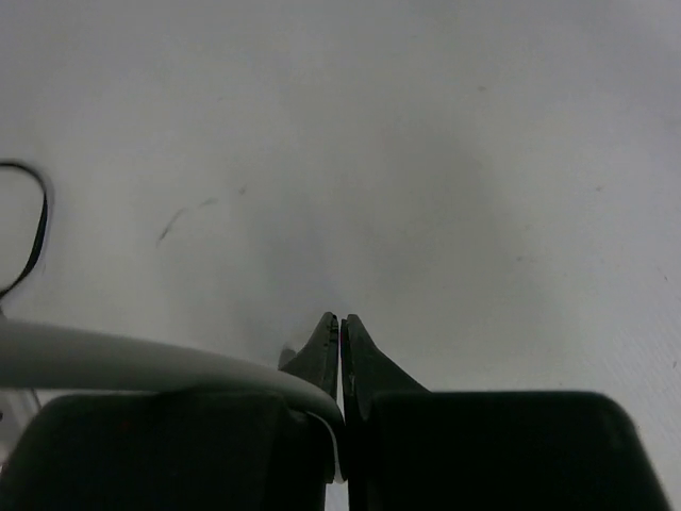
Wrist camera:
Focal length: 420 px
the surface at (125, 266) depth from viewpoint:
25 cm
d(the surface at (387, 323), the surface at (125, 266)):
16 cm
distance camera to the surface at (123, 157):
26 cm
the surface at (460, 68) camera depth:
24 cm
